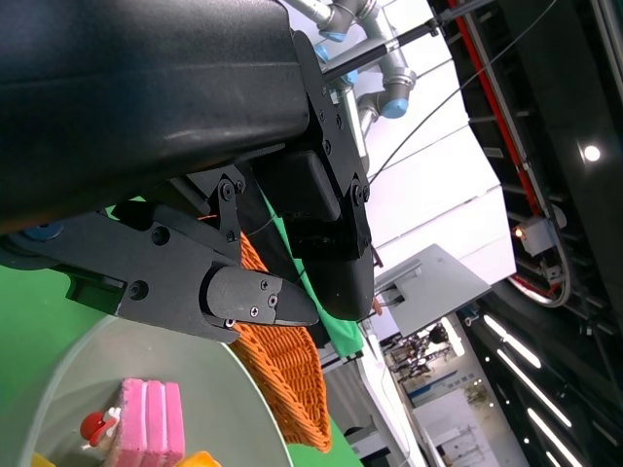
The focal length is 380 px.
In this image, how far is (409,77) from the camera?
1526 mm

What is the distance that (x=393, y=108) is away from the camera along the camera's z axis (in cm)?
154.5

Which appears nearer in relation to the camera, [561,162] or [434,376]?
[561,162]

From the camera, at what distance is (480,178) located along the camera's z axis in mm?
1962

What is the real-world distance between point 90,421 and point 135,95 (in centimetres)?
20.8

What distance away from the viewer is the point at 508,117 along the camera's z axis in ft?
13.08

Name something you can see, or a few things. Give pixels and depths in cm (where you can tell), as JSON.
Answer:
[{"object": "bowl", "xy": [117, 360], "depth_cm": 21.7}, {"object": "basket", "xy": [282, 370]}, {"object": "cake", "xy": [146, 423], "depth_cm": 19.3}]

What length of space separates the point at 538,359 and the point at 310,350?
6.10 m

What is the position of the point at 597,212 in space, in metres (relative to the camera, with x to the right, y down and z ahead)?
(2.835, -0.225, 3.812)

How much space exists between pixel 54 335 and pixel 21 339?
0.02m

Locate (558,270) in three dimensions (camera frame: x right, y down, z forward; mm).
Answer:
(3168, 479, 4963)

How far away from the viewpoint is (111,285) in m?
0.09

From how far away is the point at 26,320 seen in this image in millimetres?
239

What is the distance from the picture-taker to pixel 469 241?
83.70 inches

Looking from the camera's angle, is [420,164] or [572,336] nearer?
[420,164]

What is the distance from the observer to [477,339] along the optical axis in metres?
5.80

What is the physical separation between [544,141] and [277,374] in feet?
15.05

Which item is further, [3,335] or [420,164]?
[420,164]
